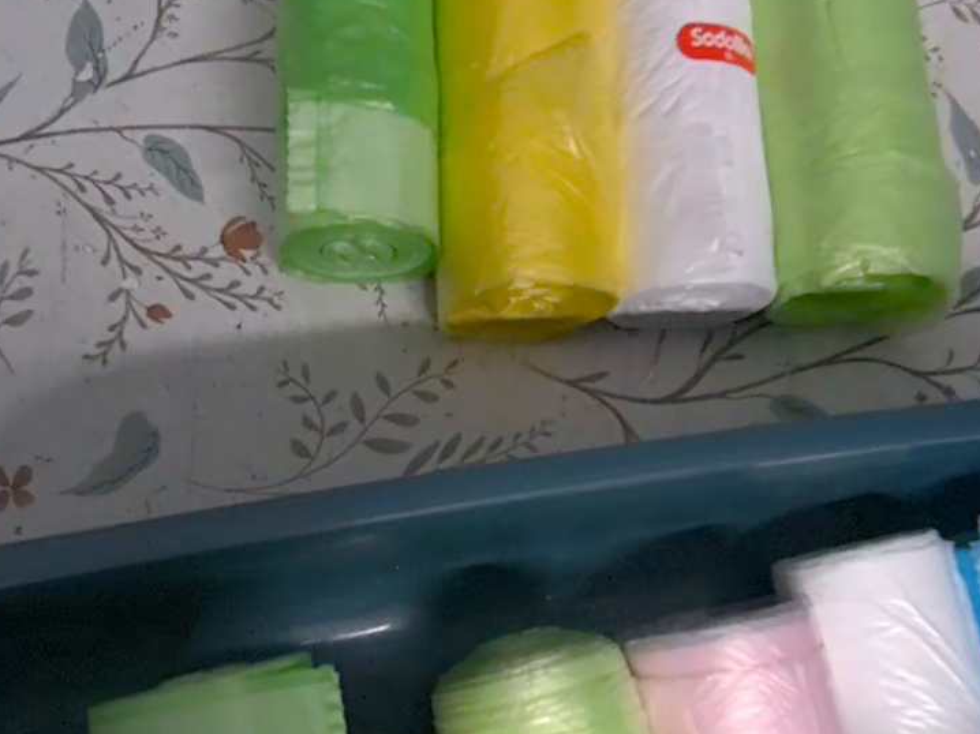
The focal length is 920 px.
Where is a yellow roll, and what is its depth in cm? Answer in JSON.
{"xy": [530, 273], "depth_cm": 22.4}
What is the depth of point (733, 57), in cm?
24.2
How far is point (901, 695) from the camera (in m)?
0.218
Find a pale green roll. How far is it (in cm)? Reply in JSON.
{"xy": [539, 716], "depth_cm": 19.6}
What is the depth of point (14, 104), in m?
0.252
